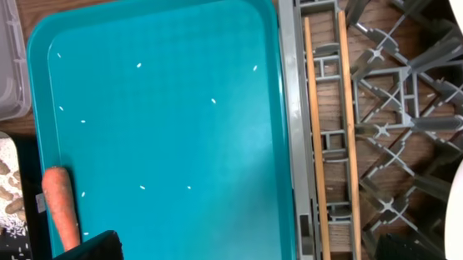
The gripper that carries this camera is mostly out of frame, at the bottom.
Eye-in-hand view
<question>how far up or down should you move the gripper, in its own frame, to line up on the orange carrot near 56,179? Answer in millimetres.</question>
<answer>down 93</answer>
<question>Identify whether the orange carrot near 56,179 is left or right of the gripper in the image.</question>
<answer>left</answer>
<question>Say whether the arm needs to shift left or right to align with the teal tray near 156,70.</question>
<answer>left</answer>
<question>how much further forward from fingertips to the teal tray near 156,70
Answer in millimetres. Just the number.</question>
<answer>242</answer>
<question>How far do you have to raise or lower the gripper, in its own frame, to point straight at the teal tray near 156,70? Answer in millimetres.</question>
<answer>up 25</answer>
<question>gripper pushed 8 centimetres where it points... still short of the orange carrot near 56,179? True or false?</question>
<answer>true</answer>
